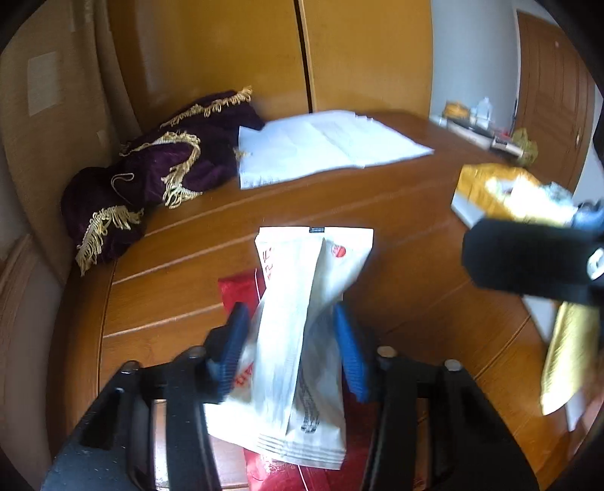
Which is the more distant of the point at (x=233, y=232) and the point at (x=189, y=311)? Looks like the point at (x=233, y=232).
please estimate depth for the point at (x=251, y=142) Its depth is about 37.5 cm.
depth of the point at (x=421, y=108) Approximately 53.8 cm.
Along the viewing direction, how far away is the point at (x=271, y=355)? 9.4 cm from the camera.
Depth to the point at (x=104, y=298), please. Somewhere near 17.5 cm.
